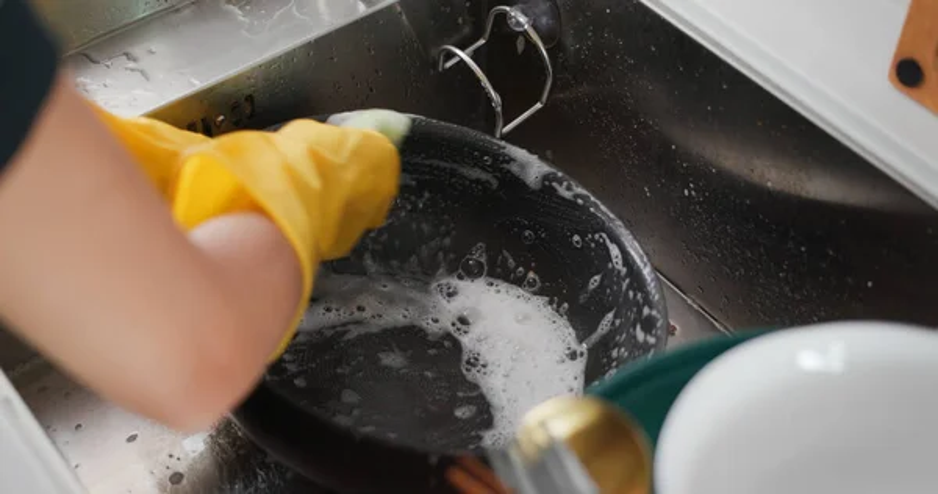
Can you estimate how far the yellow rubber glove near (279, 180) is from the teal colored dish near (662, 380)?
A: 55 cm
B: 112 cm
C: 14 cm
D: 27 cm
D
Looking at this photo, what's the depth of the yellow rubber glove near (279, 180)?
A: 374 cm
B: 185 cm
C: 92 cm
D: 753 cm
C
